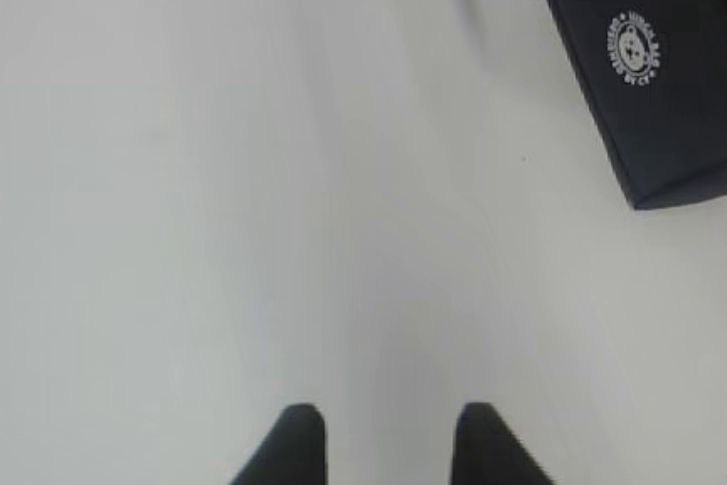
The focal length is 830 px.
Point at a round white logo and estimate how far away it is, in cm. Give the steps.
Position in the image: (631, 37)
Edges: (634, 12), (634, 85)
Apparent size = 85 - 12 = 73 px
Actual size ≈ 3.5 cm
Distance from the camera = focal length * actual size / apparent size = 830 * 3.5 / 73 = 39.8 cm
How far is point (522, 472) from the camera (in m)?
0.097
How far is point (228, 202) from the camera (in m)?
0.438
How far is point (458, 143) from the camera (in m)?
0.448
